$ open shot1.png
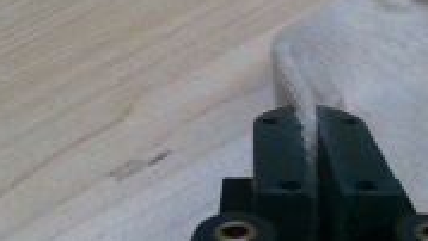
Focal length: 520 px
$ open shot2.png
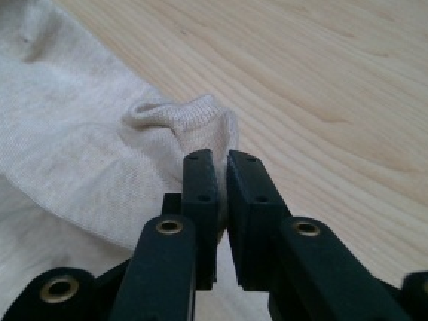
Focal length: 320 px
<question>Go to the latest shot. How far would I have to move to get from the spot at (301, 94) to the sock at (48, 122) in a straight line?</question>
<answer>16.3 centimeters</answer>
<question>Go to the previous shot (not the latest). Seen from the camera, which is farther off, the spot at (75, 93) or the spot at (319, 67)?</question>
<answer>The spot at (75, 93)</answer>
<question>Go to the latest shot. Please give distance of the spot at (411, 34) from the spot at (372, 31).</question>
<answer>3.8 centimeters</answer>
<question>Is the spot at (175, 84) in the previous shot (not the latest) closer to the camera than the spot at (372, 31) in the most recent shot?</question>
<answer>Yes</answer>
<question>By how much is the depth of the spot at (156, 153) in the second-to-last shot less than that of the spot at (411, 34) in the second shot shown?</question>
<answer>14.0 centimeters</answer>
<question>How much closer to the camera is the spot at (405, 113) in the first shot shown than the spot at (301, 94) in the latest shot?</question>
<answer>9.4 centimeters</answer>
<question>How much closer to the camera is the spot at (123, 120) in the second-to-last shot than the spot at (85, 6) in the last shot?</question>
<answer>8.7 centimeters</answer>
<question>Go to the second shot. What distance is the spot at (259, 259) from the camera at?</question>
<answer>7.6 centimeters</answer>
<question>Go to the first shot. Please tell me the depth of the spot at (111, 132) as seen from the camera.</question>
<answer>16.6 centimeters</answer>
